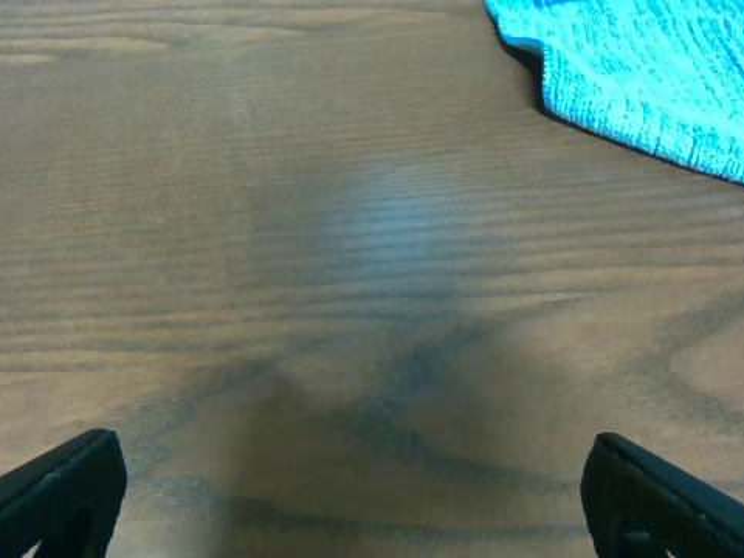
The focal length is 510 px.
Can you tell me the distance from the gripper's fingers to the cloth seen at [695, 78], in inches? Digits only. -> 11.3
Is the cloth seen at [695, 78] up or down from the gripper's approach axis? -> up
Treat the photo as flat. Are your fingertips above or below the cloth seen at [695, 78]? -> below
